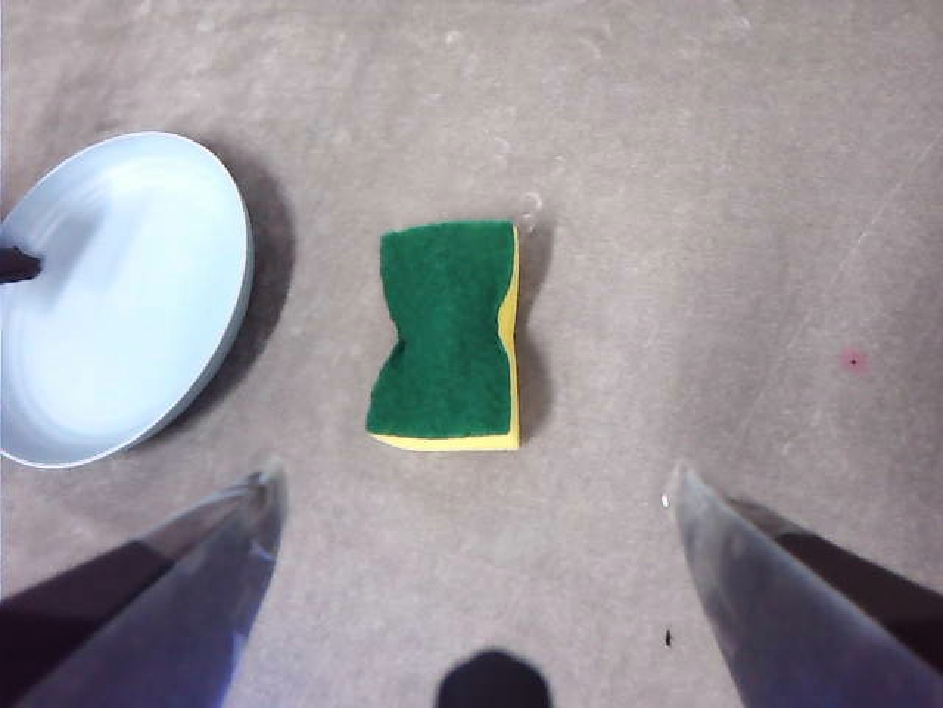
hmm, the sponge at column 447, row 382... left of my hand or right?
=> That's left.
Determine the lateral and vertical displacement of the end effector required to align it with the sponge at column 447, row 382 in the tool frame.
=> You'd move 1.5 centimetres to the left and 4.4 centimetres down.
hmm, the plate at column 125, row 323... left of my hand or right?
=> That's left.
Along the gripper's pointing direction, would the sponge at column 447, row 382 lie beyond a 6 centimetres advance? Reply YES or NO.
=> YES
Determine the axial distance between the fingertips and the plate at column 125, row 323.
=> The plate at column 125, row 323: 25.4 centimetres.
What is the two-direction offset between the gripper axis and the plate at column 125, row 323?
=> To line the gripper up with the plate at column 125, row 323 in its own frame, it should move 20.7 centimetres to the left and 5.3 centimetres down.
